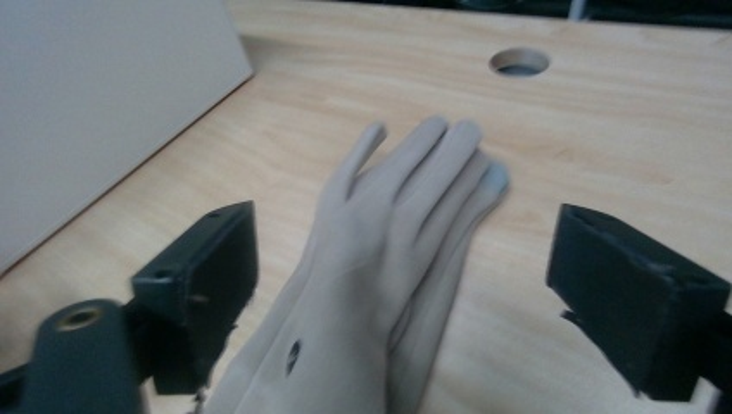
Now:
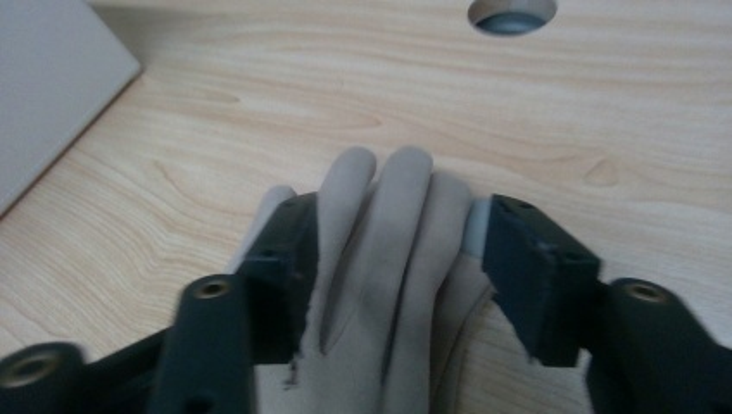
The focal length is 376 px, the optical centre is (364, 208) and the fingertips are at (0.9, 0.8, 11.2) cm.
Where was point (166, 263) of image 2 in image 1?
[274, 186]
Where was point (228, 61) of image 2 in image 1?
[318, 75]
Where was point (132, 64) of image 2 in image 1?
[249, 70]
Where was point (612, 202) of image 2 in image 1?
[567, 171]
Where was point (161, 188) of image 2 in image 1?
[269, 146]
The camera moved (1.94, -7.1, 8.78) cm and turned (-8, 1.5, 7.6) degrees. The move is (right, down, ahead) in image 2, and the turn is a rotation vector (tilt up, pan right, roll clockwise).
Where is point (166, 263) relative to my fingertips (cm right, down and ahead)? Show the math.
Match in image 1: (274, 186)
Lens distortion: small
Corrected for the turn = (274, 186) rotated by (8, -1.5, -7.6) degrees = (256, 146)
Shift in y = 146 − 263 = -117 px
Pixels from centre = 146 − 208 = -62 px
Depth = (focal length × move down − pixels from centre × move ahead) / shift = (376 × (-7.1) − (-62) × 8.78) / (-117) = (-2669.6 − (-544.36)) / (-117) = -2125.24 / (-117) = 18.2 cm
Right of the camera = (x − centre x) × depth / focal length = (166 − 364) × 18.2 / 376 = -9.6 cm
Down from the camera = (y − centre y) × depth / focal length = (263 − 208) × 18.2 / 376 = 2.7 cm
From the fingertips = (right, down, depth) − fingertips = (-9.6, 2.7, 18.2) − (0.9, 0.8, 11.2) = (-10.5, 1.9, 7.0) cm
Between the fingers? no
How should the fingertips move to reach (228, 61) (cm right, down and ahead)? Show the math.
Match in image 1: (318, 75)
Lens distortion: small
Corrected for the turn = (318, 75) rotated by (8, -1.5, -7.6) degrees = (283, 20)
Shift in x = 283 − 228 = 55 px
Pixels from centre = 283 − 364 = -81 px
Depth = (focal length × move right − pixels from centre × move ahead) / shift = (376 × 1.94 − (-81) × 8.78) / 55 = (729.44 − (-711.18)) / 55 = 1440.62 / 55 = 26.2 cm
Right of the camera = (x − centre x) × depth / focal length = (228 − 364) × 26.2 / 376 = -9.5 cm
Down from the camera = (y − centre y) × depth / focal length = (61 − 208) × 26.2 / 376 = -10.2 cm
From the fingertips = (right, down, depth) − fingertips = (-9.5, -10.2, 26.2) − (0.9, 0.8, 11.2) = (-10.4, -11.0, 15.0) cm
Between the fingers? no
